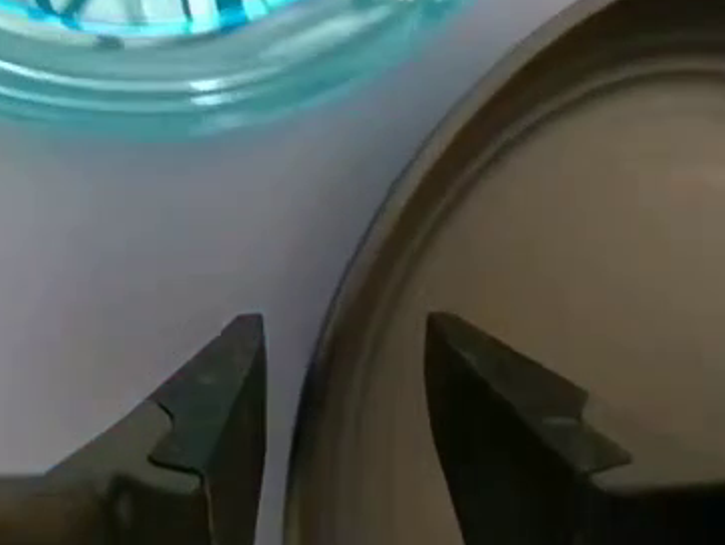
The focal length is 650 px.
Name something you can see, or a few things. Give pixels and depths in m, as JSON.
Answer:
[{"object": "black plate", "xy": [647, 268], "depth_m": 0.151}]

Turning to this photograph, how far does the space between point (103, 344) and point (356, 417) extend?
1.96 inches

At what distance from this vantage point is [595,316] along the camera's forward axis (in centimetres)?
14.8

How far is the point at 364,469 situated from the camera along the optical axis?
0.131 metres

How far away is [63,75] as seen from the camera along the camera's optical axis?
9.3cm

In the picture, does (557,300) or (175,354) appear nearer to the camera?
(175,354)

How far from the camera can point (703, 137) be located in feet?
0.494

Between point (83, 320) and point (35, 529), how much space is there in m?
0.081

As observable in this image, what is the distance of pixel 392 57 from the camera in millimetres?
120

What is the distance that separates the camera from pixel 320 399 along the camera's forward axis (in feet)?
0.398

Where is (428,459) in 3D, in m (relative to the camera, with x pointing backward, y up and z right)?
(-0.136, -0.038, 0.013)

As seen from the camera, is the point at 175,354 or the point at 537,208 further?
the point at 537,208

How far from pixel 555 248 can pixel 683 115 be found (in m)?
0.041

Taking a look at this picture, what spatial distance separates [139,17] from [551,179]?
8.6cm

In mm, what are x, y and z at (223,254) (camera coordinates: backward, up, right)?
(-115, 3, -25)

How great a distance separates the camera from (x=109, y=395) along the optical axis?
0.111 m

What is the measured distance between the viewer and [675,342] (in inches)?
6.21

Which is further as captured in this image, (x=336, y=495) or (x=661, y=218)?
(x=661, y=218)
